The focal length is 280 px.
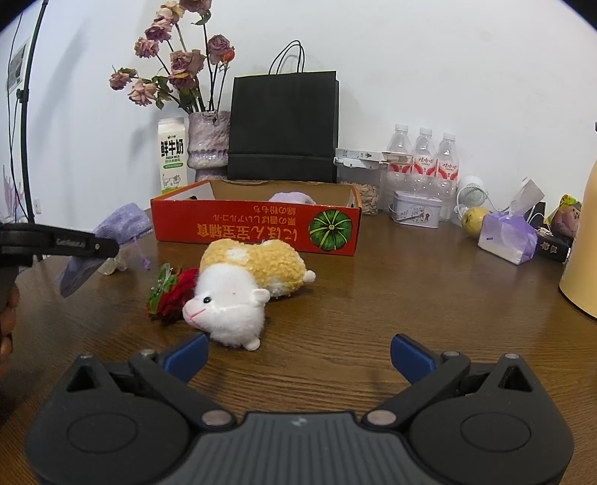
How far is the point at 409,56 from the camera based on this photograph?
1.885ft

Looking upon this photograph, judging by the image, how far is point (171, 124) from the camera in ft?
2.08

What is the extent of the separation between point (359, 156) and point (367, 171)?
4.2cm

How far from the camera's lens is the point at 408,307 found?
0.28 meters

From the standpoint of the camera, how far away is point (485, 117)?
0.57 metres

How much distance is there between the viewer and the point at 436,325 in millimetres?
247

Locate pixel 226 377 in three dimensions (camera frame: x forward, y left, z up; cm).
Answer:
(18.1, 5.3, -9.6)

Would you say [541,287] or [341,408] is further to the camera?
[541,287]

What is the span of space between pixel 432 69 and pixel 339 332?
0.71 meters

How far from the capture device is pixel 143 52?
0.52 metres

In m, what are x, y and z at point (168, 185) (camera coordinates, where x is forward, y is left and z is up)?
(0.663, 0.336, 0.153)

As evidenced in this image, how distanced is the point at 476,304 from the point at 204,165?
25.50 inches

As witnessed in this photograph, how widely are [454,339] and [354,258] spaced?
0.650 ft

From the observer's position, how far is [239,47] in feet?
2.16

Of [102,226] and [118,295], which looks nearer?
[102,226]

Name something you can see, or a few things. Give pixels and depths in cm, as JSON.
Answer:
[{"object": "table", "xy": [375, 299], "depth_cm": 29.0}, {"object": "plush hamster", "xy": [238, 288], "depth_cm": 21.0}]

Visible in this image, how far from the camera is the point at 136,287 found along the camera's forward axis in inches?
11.52
